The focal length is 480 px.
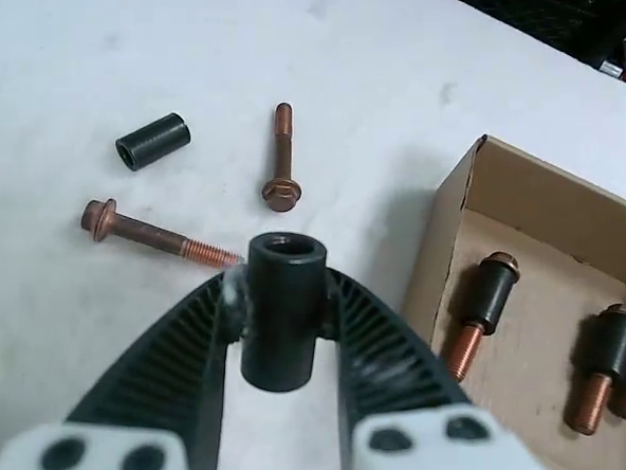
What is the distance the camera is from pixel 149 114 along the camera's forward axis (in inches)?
11.50

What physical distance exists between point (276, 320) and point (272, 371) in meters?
0.01

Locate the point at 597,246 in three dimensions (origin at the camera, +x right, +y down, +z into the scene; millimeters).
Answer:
(165, 6, 278)

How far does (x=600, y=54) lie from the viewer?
57.1cm

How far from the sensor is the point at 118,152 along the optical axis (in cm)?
26.1

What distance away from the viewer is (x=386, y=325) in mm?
112

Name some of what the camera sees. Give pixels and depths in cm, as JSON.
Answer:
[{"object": "bolt", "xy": [159, 234], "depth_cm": 23.4}, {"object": "sleeve", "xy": [281, 325], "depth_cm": 12.2}]

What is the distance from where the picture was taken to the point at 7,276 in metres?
0.22

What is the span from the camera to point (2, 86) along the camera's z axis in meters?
0.28

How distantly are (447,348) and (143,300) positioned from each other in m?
0.15

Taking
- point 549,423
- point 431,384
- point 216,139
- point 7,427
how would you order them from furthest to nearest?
point 216,139 > point 549,423 > point 7,427 > point 431,384

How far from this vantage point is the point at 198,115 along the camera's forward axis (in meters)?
0.30

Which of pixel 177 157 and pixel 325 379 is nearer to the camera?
pixel 325 379

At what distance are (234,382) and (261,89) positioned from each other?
0.20 meters

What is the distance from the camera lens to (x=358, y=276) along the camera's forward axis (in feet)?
0.86

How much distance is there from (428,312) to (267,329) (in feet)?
0.36

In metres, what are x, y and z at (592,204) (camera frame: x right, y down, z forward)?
(0.151, -0.016, 0.258)

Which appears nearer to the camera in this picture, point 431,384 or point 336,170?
point 431,384
